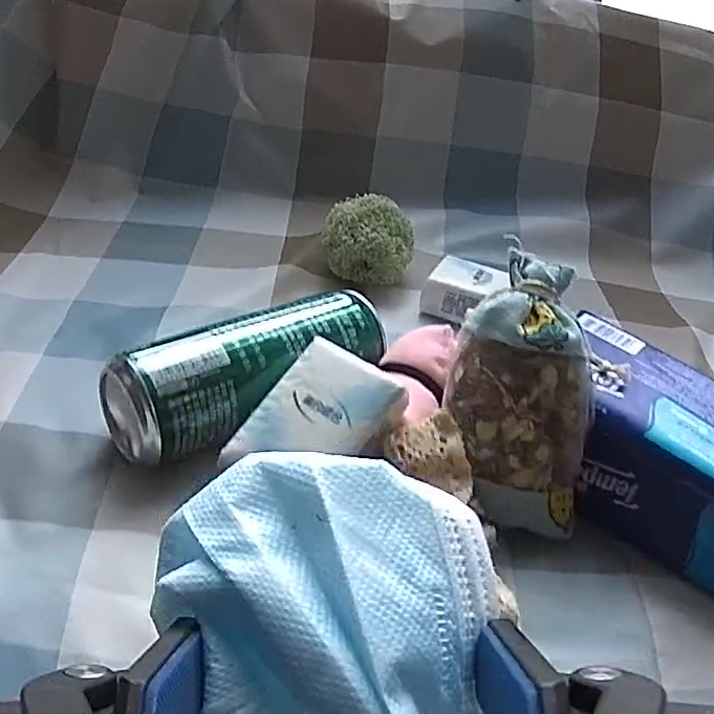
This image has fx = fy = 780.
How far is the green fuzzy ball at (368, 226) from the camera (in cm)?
52.6
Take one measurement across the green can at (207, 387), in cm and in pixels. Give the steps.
Real size ≈ 14.8 cm
Opposite edges: (105, 419), (384, 333)
Size in the image = √((384 − 105)² + (419 − 333)²) = 292 px
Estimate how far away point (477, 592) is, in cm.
13.6
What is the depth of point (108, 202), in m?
0.579
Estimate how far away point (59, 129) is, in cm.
56.5
